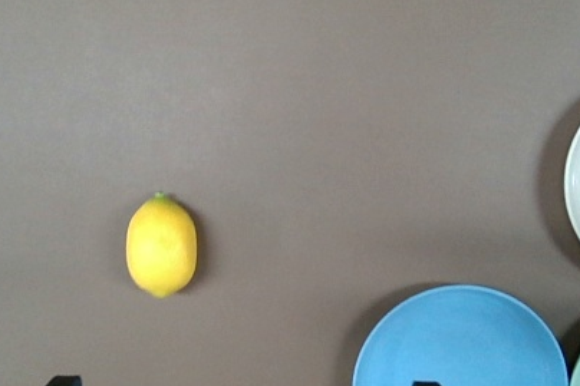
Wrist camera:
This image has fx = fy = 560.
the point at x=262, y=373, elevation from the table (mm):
0
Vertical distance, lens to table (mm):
526
